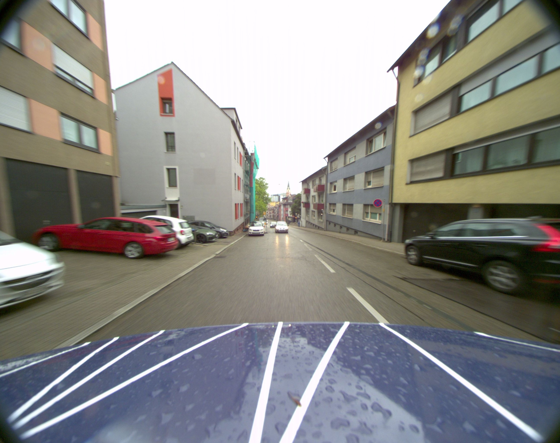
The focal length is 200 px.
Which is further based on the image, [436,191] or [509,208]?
[436,191]

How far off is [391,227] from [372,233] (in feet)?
8.11

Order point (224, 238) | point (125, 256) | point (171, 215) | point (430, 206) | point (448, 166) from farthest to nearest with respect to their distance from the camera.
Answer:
point (171, 215)
point (224, 238)
point (430, 206)
point (448, 166)
point (125, 256)

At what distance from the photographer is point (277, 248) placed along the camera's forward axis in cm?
1159

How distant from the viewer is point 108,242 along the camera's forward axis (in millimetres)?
7074

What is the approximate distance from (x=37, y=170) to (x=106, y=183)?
3.31 metres

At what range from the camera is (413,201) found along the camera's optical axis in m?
11.3

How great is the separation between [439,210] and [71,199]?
57.8 feet

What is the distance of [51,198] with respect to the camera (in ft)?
26.1

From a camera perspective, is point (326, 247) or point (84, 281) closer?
point (84, 281)

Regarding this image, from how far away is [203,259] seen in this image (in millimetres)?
8756

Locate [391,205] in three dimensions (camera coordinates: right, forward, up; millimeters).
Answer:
(7584, 13544, 1225)

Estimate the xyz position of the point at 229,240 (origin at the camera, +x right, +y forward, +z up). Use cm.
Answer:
(-433, 1656, -140)

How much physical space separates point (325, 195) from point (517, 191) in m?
22.8

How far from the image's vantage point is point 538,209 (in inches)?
254

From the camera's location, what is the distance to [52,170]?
8.07 m

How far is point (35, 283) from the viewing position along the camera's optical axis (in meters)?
3.42

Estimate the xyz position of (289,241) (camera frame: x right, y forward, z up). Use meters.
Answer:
(0.66, 15.64, -1.45)

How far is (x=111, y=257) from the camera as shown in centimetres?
757

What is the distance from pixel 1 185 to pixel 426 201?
56.7 feet

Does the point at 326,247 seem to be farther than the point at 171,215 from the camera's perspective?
No

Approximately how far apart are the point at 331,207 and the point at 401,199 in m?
14.6

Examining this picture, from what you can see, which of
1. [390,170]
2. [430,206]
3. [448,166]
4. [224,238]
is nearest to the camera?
[448,166]
